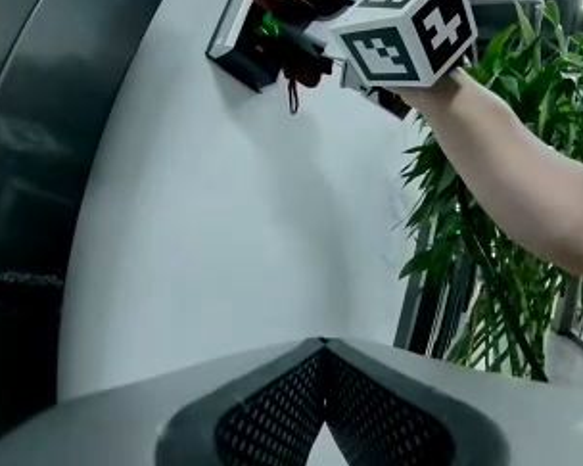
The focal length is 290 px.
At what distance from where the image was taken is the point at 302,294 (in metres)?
0.474

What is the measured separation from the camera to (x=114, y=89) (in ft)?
0.624

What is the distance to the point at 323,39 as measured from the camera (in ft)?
0.740

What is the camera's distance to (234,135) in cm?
32.2

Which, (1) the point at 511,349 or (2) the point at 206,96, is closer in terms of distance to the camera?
(2) the point at 206,96

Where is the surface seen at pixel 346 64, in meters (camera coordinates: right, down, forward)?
(0.046, -0.148, 0.224)

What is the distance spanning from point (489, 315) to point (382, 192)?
0.401 metres

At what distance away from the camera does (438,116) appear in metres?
0.230

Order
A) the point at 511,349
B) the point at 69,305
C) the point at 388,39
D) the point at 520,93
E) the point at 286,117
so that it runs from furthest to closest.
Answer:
the point at 511,349, the point at 520,93, the point at 286,117, the point at 69,305, the point at 388,39

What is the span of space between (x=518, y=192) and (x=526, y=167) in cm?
2.4

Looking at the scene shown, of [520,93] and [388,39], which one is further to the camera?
[520,93]

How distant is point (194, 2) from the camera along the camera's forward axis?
24.3cm

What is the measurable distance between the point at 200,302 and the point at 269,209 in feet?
0.476

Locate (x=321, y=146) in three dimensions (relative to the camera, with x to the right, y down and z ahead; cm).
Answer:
(4.7, -13.9, 45.0)

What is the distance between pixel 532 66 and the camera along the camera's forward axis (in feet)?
1.475

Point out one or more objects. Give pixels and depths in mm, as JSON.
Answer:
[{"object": "marker cube", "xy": [403, 31], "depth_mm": 148}]

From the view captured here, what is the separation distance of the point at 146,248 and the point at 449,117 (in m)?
0.307

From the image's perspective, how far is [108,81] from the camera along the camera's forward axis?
7.31 inches
